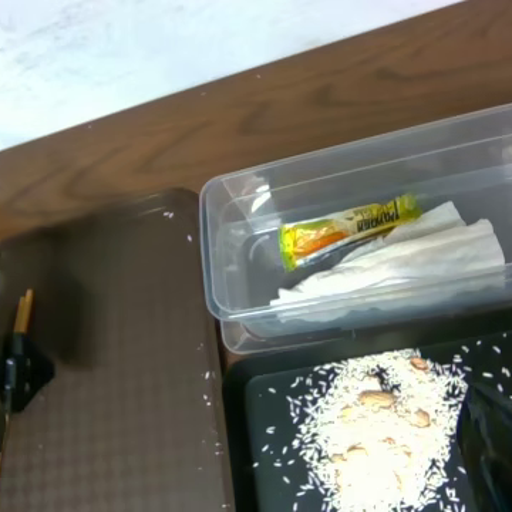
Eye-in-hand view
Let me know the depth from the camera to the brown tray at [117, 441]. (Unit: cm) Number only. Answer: 43.5
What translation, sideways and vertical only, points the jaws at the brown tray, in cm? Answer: left 10.3 / down 27.1
